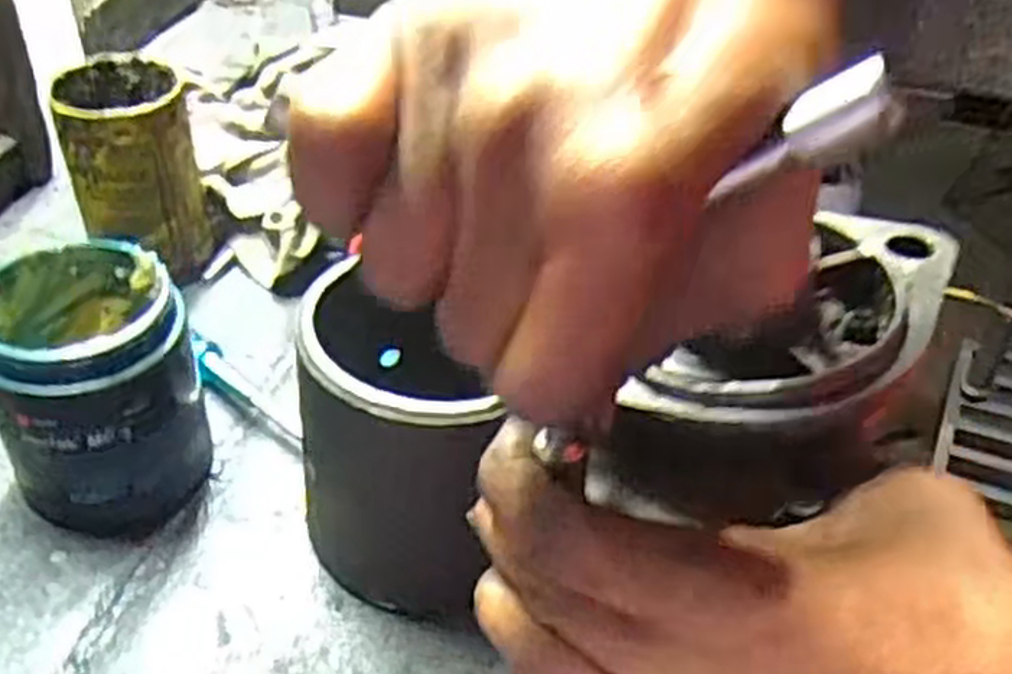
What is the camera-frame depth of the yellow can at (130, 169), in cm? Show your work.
Edges: (134, 52), (179, 283)
Actual span across the line of sight ≈ 13.7 cm
Apparent span = √((179 - 134)² + (283 - 52)²) = 235 px
Focal length ≈ 1010 px
Distance from the camera = focal length × actual span / apparent span = 1010 × 13.7 / 235 = 58.9 cm
